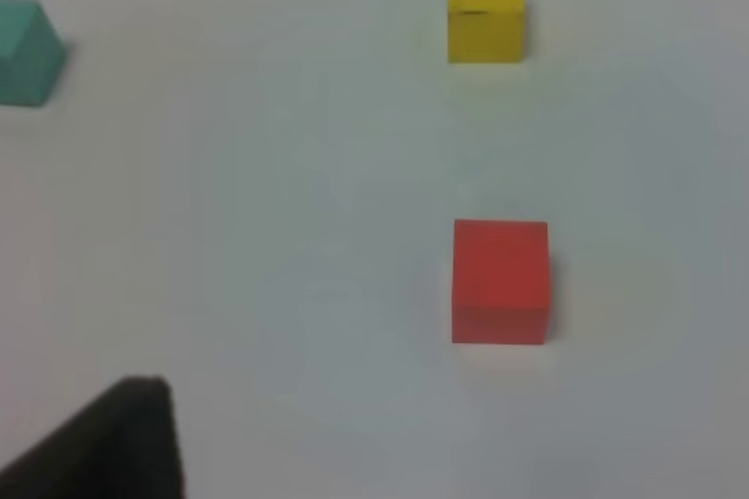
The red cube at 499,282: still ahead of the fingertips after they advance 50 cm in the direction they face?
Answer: no
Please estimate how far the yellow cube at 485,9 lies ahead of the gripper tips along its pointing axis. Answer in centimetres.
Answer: Close to 35 cm.
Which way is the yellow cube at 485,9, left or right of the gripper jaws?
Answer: Confirmed: right.
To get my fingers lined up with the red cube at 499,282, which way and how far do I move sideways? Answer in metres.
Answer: 0.03 m to the right to line up with the red cube at 499,282.
